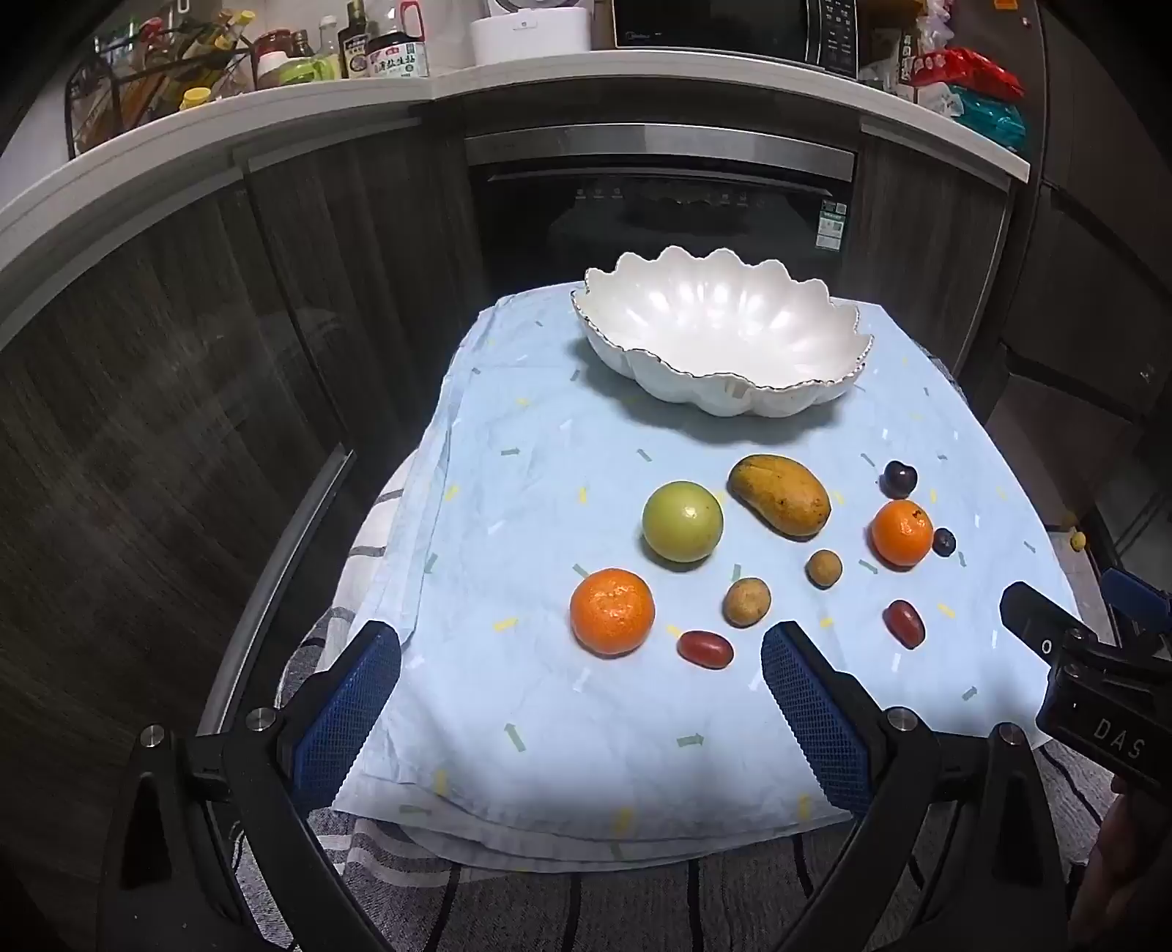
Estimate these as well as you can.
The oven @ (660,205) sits 55.9 centimeters from the camera.
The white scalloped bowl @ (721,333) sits 44.9 centimeters from the camera.
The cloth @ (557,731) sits 20.8 centimeters from the camera.
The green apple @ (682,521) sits 24.7 centimeters from the camera.
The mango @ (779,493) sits 26.9 centimeters from the camera.
